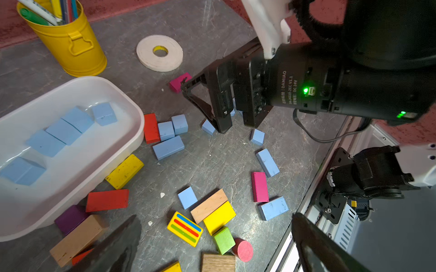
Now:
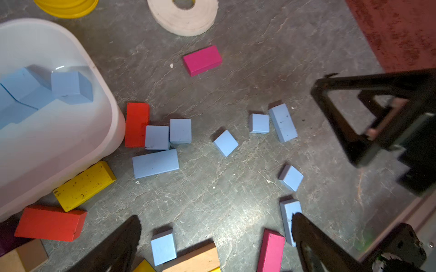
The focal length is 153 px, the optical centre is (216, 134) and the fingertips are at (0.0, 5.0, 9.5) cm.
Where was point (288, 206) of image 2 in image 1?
[261, 152]
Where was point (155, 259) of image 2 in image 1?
[184, 205]
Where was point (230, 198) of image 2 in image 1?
[222, 159]
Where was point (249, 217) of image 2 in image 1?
[239, 168]
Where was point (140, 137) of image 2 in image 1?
[154, 133]
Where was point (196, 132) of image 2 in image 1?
[189, 124]
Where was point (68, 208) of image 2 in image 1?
[118, 186]
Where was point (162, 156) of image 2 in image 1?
[172, 141]
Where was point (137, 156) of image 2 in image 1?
[155, 145]
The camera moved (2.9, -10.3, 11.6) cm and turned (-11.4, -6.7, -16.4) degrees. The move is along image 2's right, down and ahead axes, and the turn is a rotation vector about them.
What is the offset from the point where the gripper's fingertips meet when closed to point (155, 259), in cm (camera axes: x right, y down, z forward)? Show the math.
Same point in image 1: (184, 205)
Lens distortion: small
Corrected for the turn = (184, 205) rotated by (11.4, 6.7, 16.4) degrees = (191, 162)
Parallax in y = 162 - 259 = -97 px
Pixels from centre = 162 - 134 = 28 px
Depth = (focal length * move down - pixels from centre * move ahead) / parallax = (153 * (-10.3) - 28 * 11.6) / (-97) = (-1575.9 - 324.8) / (-97) = -1900.7 / (-97) = 19.6 cm
Right of the camera ~ -7.8 cm
Down from the camera ~ 15.0 cm
From the fingertips = (right, down, depth) - fingertips = (-7.8, 15.0, 19.6) - (0.0, 5.0, 9.5) = (-7.8, 10.0, 10.1) cm
If I closed now, would that point be between the fingertips? no
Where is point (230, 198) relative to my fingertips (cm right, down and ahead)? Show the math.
Same point in image 1: (222, 159)
Lens distortion: small
Corrected for the turn = (222, 159) rotated by (11.4, 6.7, 16.4) degrees = (237, 132)
Parallax in y = 132 - 198 = -66 px
Pixels from centre = 132 - 134 = -2 px
Depth = (focal length * move down - pixels from centre * move ahead) / parallax = (153 * (-10.3) - (-2) * 11.6) / (-66) = (-1575.9 - (-23.2)) / (-66) = -1552.7 / (-66) = 23.5 cm
Right of the camera ~ 2.2 cm
Down from the camera ~ 9.2 cm
From the fingertips = (right, down, depth) - fingertips = (2.2, 9.2, 23.5) - (0.0, 5.0, 9.5) = (2.2, 4.2, 14.0) cm
If I closed now, would that point be between the fingertips? no
